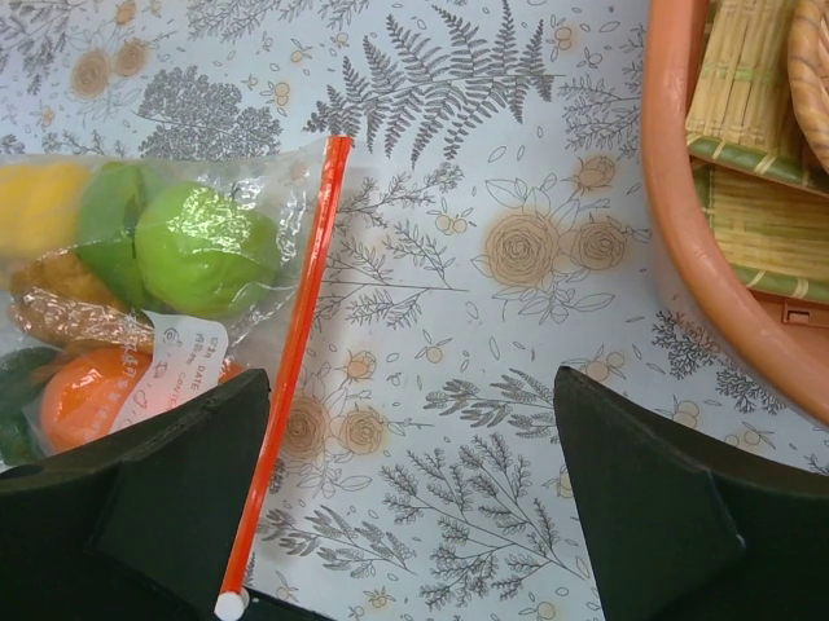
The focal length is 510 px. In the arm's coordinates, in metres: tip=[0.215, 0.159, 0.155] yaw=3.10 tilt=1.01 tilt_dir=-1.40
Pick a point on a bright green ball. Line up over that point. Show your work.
Bright green ball: pixel (205, 249)
Where the gripper would land: (495, 375)
Gap right in the picture ≈ -0.136 m
Gap up in the picture ≈ 0.066 m
Picture right, in the arm's axes = (cos(yaw), sin(yaw)) = (cos(3.10), sin(3.10)) = (-0.999, 0.042)
Picture up, in the arm's axes = (-sin(yaw), cos(yaw)) = (-0.042, -0.999)
Move = gap right · picture right + gap up · picture up = -0.136 · (-0.999, 0.042) + 0.066 · (-0.042, -0.999) = (0.133, -0.072) m
Goal = tip + move = (0.215, 0.159) + (0.133, -0.072) = (0.348, 0.087) m
Distance to move = √(0.133² + (-0.072)²) = 0.151 m
Lined up to begin with (within 0.02 m)? 0.151 ≥ 0.02, so no
